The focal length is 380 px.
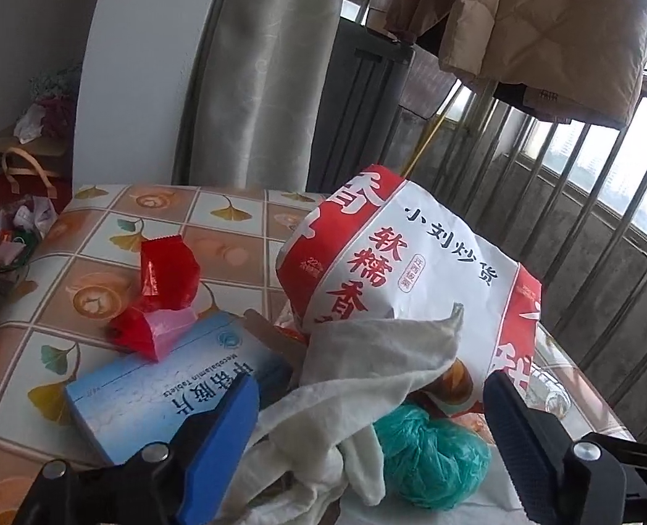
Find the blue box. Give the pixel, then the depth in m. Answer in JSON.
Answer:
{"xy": [166, 389], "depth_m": 0.192}

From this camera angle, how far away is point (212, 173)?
84.9cm

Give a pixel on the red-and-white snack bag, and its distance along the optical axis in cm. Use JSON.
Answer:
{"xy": [407, 272], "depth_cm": 22.6}

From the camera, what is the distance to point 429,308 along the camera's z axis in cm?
21.9

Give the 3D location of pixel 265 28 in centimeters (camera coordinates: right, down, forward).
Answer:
(-14.3, -51.4, 71.2)

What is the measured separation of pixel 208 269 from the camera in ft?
1.17

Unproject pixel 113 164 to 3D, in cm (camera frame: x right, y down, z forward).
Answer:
(-54.0, -25.1, 83.5)

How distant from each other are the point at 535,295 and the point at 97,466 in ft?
1.03

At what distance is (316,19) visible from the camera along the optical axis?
2.517ft

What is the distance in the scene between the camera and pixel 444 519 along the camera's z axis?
0.19 meters

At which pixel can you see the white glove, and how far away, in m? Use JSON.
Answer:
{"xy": [346, 401], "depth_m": 0.161}

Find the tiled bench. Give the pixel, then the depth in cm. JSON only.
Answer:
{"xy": [80, 284], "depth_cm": 27.9}

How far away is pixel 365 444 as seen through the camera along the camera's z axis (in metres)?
0.18

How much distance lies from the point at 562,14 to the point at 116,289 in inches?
40.52

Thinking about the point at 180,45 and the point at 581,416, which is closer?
the point at 581,416

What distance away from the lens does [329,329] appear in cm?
20.7

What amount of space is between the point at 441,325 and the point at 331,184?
2.914 feet

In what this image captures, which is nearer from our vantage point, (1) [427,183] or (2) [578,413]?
(2) [578,413]

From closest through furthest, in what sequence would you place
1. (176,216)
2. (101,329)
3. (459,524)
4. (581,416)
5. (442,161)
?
(459,524)
(101,329)
(581,416)
(176,216)
(442,161)

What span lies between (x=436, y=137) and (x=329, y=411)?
170.9cm

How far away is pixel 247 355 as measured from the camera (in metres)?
0.24
